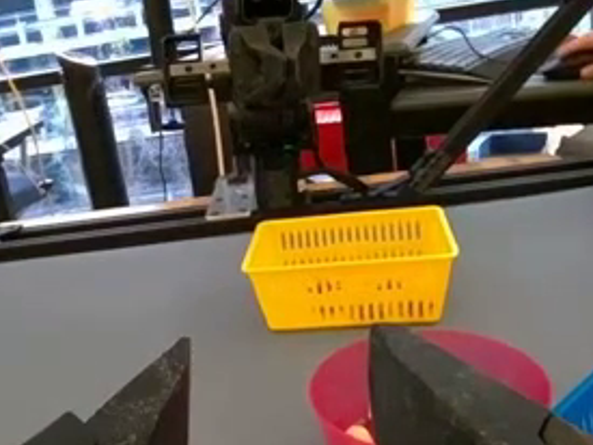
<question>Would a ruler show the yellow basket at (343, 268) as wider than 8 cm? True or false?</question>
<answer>true</answer>
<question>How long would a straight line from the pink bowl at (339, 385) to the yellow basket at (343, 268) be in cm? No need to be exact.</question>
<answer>The real-world distance between the pink bowl at (339, 385) and the yellow basket at (343, 268) is approximately 12 cm.</answer>
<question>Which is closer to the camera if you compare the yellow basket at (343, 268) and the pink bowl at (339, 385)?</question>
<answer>From the camera's viewpoint, the closer of the yellow basket at (343, 268) and the pink bowl at (339, 385) is the pink bowl.</answer>
